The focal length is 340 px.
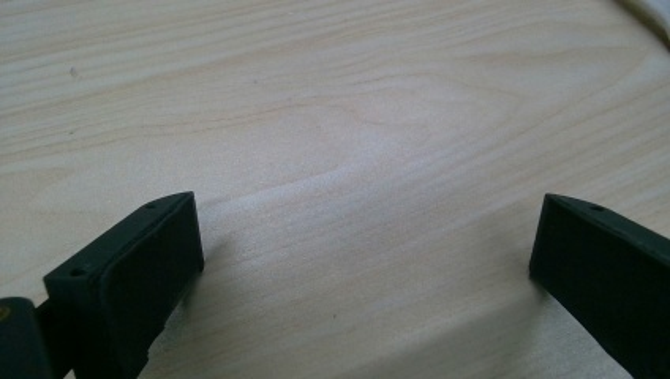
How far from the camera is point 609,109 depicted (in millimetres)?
124

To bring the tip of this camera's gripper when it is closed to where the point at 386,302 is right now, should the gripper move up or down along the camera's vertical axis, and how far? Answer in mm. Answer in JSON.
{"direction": "down", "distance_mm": 24}

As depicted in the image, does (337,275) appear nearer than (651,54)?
Yes

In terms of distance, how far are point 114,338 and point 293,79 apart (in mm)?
101

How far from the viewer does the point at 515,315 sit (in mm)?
94

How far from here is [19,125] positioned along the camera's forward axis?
12.2 centimetres

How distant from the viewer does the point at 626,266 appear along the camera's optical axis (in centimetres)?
6.1

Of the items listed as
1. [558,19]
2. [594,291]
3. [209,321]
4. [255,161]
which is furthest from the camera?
[558,19]

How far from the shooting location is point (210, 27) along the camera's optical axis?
0.143 metres

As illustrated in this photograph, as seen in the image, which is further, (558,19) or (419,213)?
(558,19)

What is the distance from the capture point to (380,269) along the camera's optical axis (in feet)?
0.328

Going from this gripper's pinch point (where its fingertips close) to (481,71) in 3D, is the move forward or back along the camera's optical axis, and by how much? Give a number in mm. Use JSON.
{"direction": "forward", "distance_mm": 18}

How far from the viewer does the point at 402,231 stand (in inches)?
4.12

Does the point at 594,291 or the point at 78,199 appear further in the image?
the point at 78,199

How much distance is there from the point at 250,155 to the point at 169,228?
46mm

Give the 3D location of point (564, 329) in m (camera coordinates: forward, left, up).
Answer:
(0.092, -0.062, -0.038)

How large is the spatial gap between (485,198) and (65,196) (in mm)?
136

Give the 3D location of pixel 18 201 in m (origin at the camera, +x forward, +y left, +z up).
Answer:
(0.110, 0.103, -0.004)

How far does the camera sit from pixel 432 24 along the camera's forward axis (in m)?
0.143

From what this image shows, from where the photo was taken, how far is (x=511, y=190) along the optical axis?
110 millimetres

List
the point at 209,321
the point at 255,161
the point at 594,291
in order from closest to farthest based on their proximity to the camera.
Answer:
the point at 594,291, the point at 209,321, the point at 255,161

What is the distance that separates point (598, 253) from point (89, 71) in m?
0.172

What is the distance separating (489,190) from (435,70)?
0.052 metres

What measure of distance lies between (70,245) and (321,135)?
0.281 ft

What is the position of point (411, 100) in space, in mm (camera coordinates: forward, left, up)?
(126, -28, 33)

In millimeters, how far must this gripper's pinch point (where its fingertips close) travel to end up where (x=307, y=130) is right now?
35

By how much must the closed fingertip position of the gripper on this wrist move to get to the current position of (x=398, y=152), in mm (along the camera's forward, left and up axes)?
(3, -12, 20)
